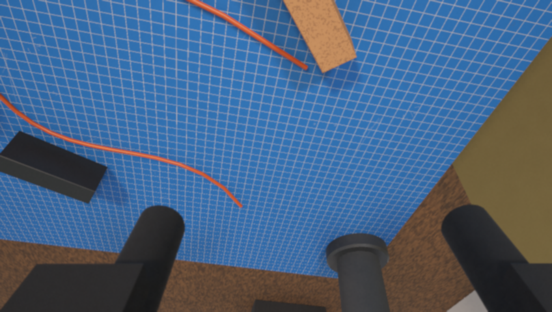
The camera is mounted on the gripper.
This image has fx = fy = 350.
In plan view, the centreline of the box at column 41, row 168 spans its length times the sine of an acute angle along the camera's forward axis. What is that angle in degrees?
35

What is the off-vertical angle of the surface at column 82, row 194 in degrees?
90

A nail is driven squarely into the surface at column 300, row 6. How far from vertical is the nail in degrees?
0

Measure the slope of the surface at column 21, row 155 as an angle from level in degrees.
90

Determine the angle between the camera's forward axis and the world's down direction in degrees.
44

